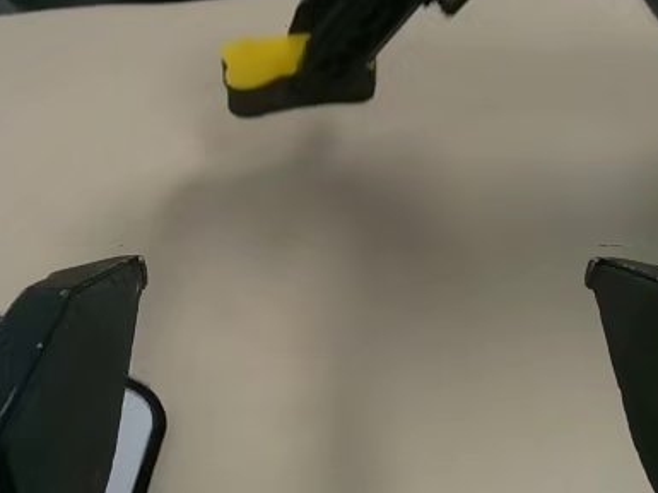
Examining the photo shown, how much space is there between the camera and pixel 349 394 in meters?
0.22

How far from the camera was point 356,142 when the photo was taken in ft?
1.09

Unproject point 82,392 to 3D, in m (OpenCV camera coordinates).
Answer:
(-0.028, 0.017, 0.076)

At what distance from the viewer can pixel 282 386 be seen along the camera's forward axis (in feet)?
0.75

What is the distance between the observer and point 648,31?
40.8 centimetres

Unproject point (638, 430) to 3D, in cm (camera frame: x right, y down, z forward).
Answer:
(4.1, 2.4, 9.1)

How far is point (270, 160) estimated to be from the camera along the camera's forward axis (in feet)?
1.10

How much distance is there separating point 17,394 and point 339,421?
6.41 inches

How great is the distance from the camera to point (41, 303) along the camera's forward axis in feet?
0.24

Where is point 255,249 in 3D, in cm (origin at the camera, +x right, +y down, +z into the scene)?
(-3.1, 0.1, 28.8)

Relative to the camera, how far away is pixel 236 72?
30.2cm

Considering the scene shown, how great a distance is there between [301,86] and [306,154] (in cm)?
3.9

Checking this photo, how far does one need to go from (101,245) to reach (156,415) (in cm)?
11.0

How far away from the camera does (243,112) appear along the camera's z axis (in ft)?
1.03

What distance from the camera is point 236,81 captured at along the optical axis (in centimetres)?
30.2
